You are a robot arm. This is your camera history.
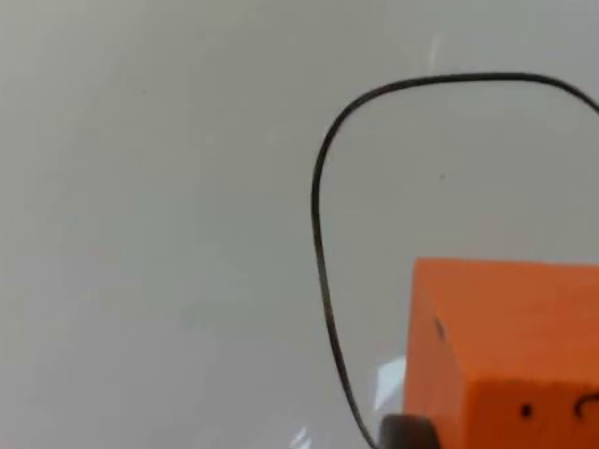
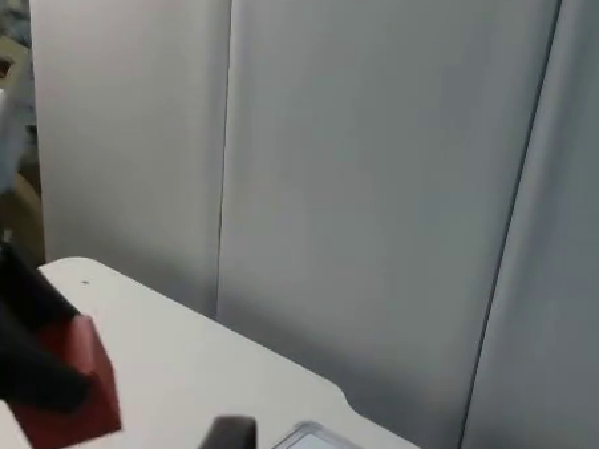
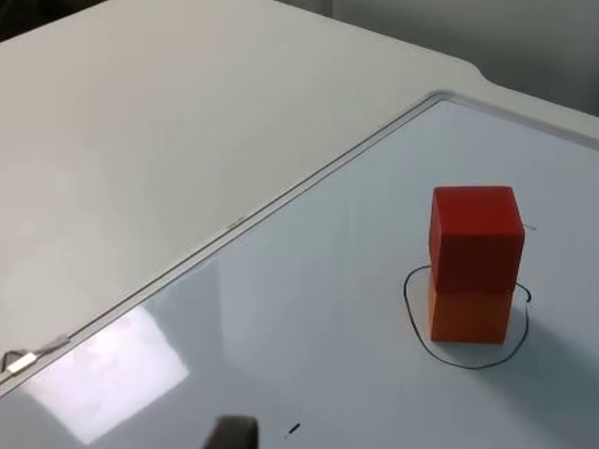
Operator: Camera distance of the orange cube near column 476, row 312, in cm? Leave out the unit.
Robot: 53.0
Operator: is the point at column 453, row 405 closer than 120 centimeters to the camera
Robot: yes
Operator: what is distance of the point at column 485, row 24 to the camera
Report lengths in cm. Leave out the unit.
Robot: 92.5
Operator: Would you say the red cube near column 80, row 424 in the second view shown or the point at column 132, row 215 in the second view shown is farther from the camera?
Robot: point at column 132, row 215 in the second view shown
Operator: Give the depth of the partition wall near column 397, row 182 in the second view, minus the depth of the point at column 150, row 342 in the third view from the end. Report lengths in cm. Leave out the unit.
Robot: 67.7
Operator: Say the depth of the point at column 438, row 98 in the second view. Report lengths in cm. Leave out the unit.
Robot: 81.9
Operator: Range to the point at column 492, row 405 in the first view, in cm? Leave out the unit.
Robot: 8.5
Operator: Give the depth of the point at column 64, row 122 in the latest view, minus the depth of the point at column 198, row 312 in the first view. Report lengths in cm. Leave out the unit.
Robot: 63.2
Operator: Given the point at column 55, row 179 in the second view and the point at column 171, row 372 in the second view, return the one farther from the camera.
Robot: point at column 55, row 179 in the second view
